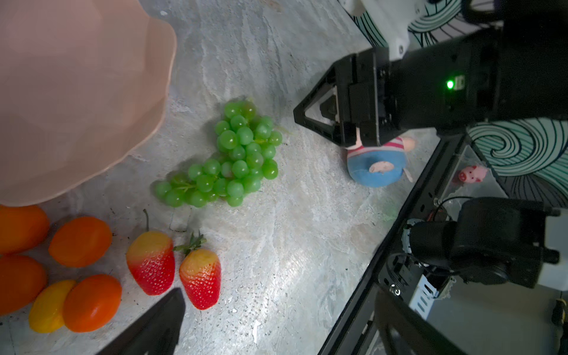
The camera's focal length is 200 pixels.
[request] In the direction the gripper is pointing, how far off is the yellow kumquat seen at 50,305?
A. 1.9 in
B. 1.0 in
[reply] A. 1.9 in
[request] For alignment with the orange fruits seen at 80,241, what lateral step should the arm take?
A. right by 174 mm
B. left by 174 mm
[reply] B. left by 174 mm
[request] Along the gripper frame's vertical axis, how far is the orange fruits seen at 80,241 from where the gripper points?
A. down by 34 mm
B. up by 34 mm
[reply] A. down by 34 mm
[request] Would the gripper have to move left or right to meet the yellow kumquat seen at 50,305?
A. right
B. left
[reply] B. left
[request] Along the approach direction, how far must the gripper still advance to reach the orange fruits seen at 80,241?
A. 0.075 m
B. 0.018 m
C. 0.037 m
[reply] A. 0.075 m
